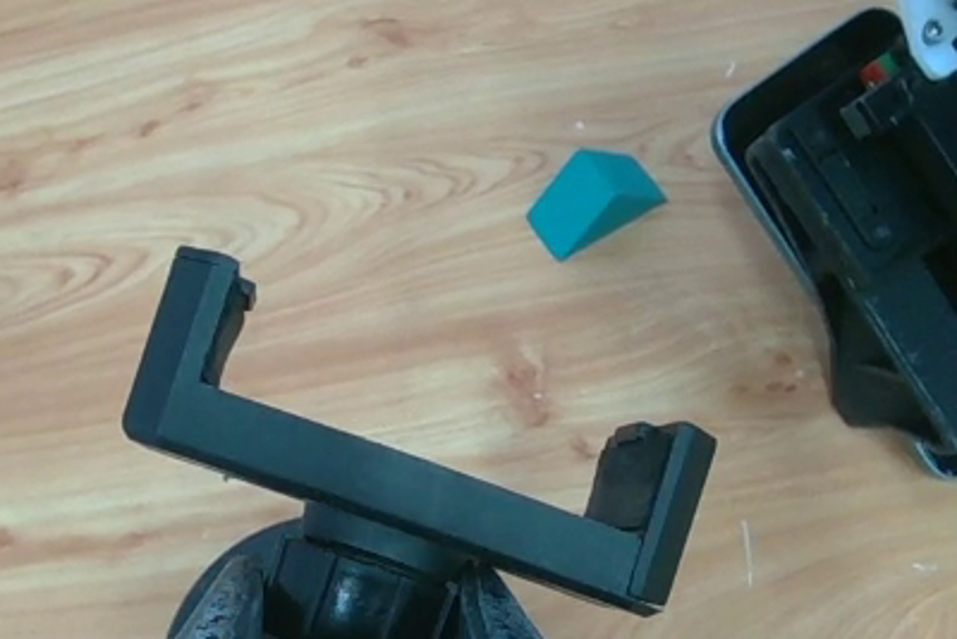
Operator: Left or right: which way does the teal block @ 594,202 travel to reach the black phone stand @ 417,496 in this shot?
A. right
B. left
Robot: B
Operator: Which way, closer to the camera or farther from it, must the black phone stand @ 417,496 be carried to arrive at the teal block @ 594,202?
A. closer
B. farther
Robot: B
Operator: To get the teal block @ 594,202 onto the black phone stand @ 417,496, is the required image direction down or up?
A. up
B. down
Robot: B
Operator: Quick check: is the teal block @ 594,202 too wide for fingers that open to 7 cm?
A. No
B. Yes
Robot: A
